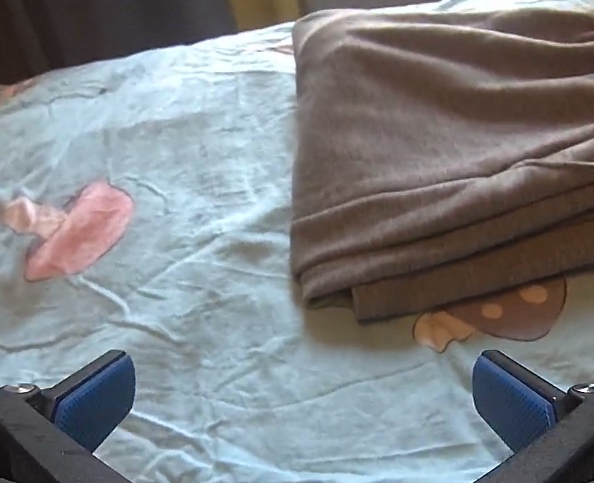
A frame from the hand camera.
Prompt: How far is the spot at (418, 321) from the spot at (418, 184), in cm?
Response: 8.7

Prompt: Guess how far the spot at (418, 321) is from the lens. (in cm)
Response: 33.4

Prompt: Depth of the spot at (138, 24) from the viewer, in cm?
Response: 119.4

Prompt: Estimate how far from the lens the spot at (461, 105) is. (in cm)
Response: 39.2

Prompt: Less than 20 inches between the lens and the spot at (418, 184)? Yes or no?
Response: yes

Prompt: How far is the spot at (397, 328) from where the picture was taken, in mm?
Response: 334

